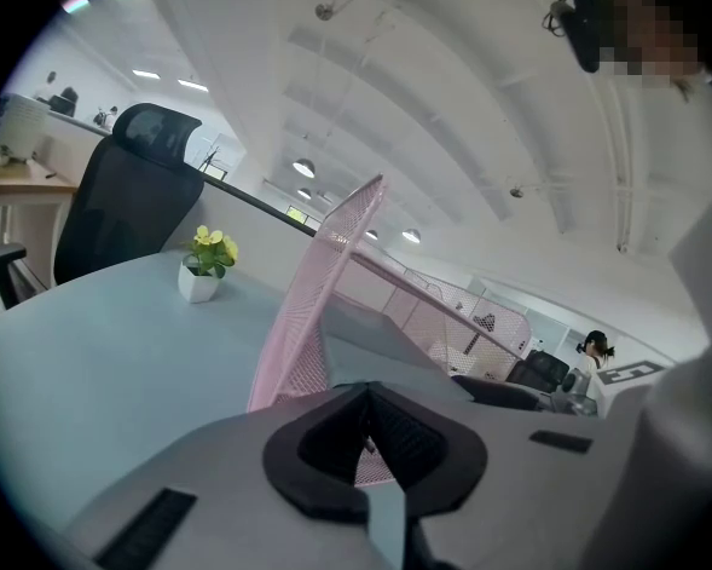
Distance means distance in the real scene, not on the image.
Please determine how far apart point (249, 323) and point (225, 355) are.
about 12.3 cm

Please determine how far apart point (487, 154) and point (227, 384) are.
about 371.0 cm

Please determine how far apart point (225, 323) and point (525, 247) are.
about 431.2 cm

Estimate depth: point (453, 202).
about 357.9 cm

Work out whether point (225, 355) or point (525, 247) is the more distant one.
point (525, 247)

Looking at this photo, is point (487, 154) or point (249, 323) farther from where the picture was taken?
point (487, 154)

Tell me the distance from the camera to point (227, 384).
about 20.7 cm

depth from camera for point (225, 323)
about 32.0 cm

